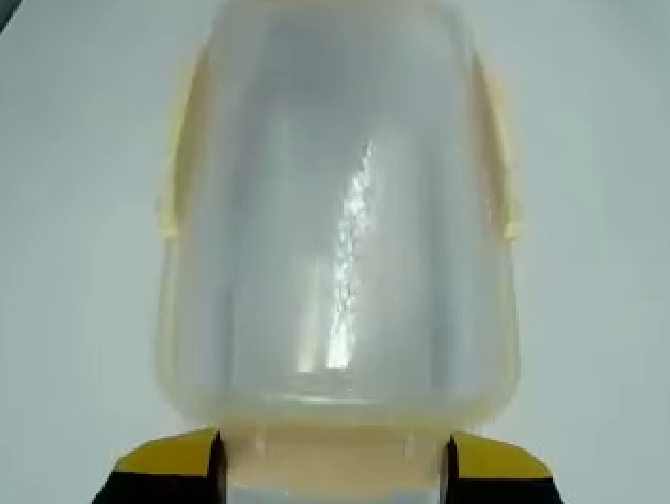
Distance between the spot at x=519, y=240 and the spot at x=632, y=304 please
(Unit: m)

0.085 m.

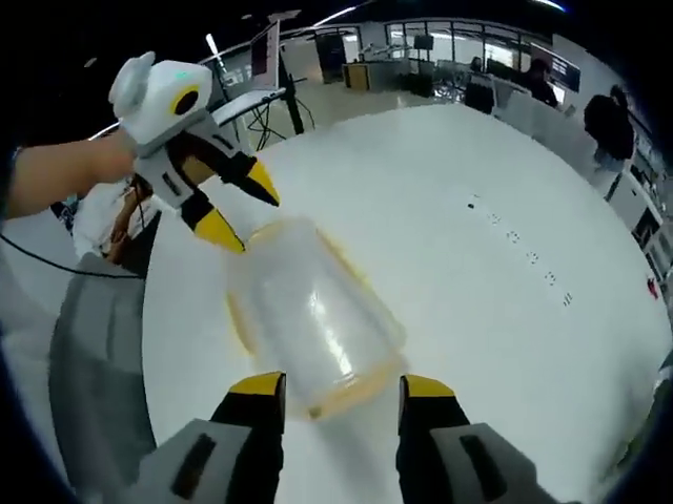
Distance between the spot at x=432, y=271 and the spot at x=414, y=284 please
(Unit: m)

0.029 m.

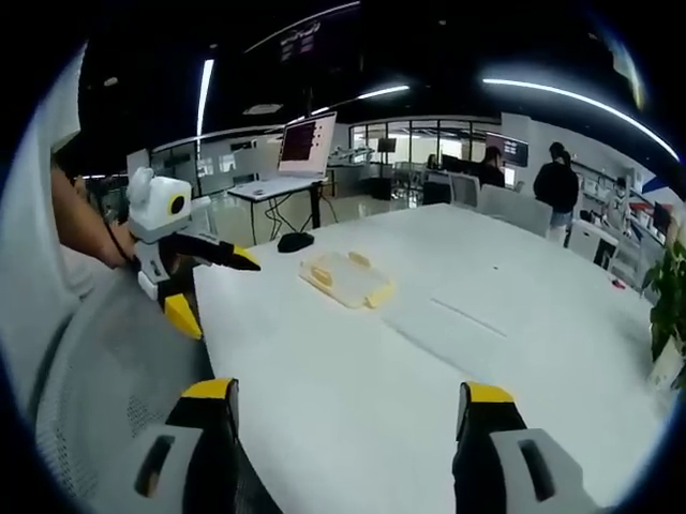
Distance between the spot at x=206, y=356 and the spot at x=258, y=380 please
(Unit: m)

0.097 m.

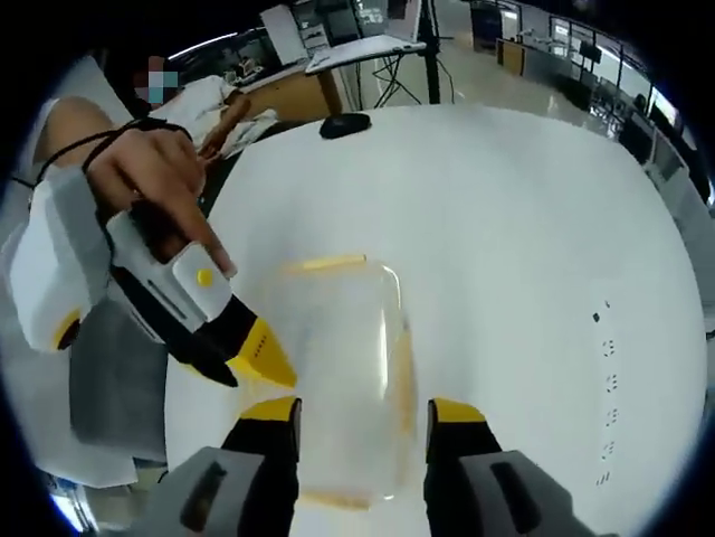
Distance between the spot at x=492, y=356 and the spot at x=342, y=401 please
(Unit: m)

0.146 m.

